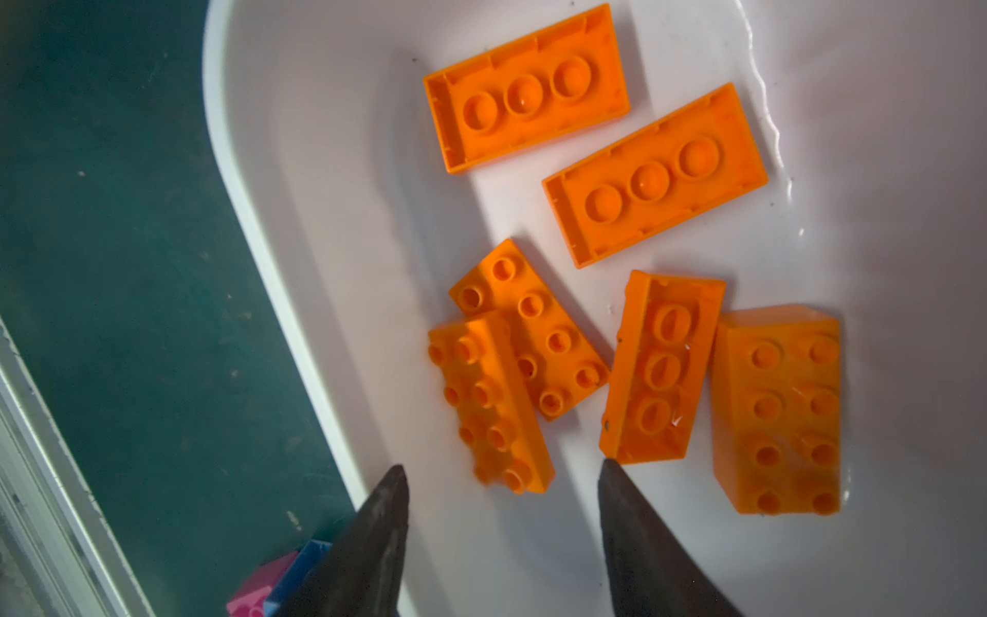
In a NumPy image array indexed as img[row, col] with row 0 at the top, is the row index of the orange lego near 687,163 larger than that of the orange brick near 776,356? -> No.
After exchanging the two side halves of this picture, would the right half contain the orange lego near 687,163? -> No.
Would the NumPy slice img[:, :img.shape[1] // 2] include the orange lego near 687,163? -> No.
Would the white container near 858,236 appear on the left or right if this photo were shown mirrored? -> Left.
